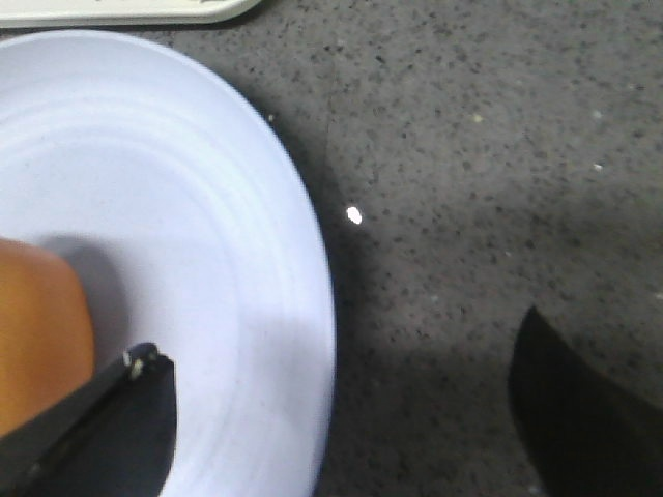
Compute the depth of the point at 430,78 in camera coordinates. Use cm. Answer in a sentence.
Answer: The point at 430,78 appears at a camera distance of 19 centimetres.
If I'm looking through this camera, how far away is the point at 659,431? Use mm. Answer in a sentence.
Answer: The point at 659,431 is at a depth of 74 millimetres.
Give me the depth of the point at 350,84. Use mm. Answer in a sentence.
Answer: The point at 350,84 lies at roughly 197 millimetres from the camera.
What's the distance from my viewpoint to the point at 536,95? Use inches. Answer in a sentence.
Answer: Relative to the camera, the point at 536,95 sits at a depth of 7 inches.
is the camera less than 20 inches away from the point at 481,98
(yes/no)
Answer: Yes.
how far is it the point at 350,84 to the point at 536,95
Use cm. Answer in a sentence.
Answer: The actual distance between the point at 350,84 and the point at 536,95 is close to 7 centimetres.
